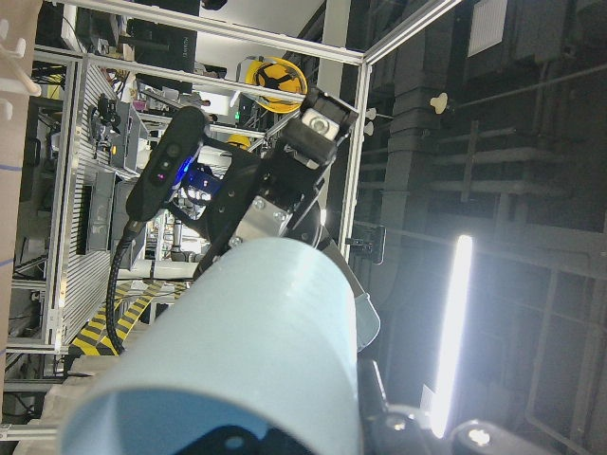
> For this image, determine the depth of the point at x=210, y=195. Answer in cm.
Around 30.2 cm.
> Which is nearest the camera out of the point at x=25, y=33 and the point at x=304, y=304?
The nearer one is the point at x=304, y=304.
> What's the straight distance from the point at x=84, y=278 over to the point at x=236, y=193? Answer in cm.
About 203.7 cm apart.
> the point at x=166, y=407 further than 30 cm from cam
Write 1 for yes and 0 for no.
0
